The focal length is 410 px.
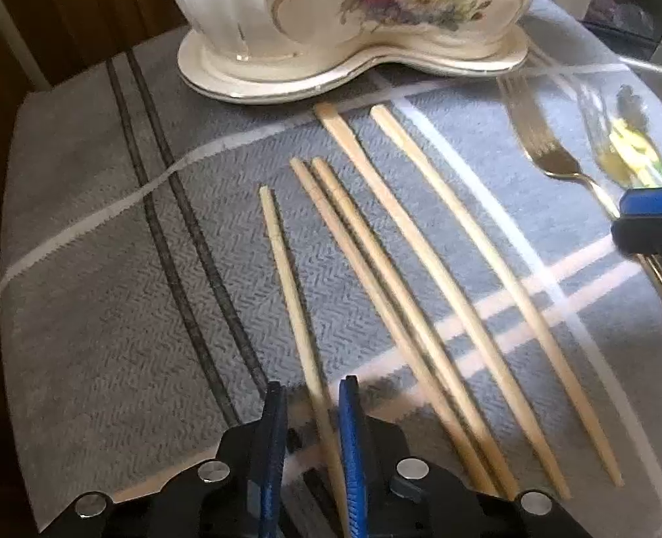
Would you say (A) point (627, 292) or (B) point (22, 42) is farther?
(B) point (22, 42)

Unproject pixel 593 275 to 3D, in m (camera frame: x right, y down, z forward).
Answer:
(0.113, 0.001, 0.148)

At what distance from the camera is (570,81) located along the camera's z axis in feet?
0.670

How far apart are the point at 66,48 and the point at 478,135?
410 mm

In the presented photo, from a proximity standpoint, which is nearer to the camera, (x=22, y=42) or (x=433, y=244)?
(x=433, y=244)

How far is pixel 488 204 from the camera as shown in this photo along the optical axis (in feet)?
0.530

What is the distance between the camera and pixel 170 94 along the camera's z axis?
0.189m

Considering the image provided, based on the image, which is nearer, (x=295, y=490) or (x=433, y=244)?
(x=295, y=490)

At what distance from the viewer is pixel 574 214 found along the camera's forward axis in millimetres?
161

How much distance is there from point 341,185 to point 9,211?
172mm

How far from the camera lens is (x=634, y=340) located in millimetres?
135

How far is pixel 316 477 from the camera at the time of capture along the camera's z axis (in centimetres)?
11.6

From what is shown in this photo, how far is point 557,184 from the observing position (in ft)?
0.552

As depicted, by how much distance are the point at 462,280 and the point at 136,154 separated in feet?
0.510

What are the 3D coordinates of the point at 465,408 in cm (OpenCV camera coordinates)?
(4.5, 4.6, 12.5)

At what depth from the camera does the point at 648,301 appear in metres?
0.142

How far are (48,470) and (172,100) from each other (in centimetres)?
18.2

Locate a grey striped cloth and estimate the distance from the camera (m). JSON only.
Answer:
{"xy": [104, 281], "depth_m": 0.144}
